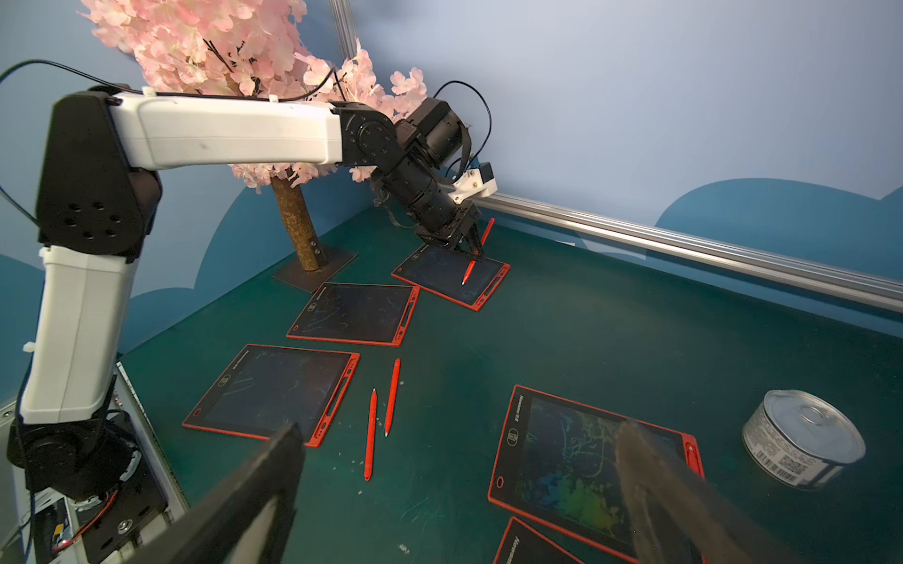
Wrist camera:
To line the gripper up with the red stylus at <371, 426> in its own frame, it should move 116 mm left and 301 mm down.
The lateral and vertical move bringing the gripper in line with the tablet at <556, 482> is 121 mm right and 294 mm down.
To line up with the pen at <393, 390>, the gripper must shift left.
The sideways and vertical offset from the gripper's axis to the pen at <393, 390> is 93 mm left and 290 mm down.
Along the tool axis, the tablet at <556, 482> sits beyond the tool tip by 164 mm.
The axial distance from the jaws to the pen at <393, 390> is 289 mm.
